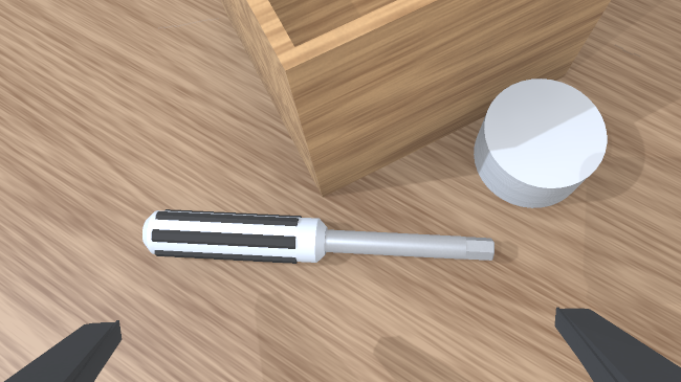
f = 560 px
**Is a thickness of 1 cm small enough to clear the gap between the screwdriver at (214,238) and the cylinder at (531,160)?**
Yes

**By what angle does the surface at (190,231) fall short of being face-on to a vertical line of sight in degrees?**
6

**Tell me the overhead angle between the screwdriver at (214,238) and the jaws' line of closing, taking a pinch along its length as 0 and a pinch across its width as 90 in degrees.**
5

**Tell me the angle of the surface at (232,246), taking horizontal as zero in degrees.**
52

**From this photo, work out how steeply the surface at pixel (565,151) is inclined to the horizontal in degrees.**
0

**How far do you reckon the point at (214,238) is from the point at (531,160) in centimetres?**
12

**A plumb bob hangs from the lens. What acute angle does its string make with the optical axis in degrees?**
19

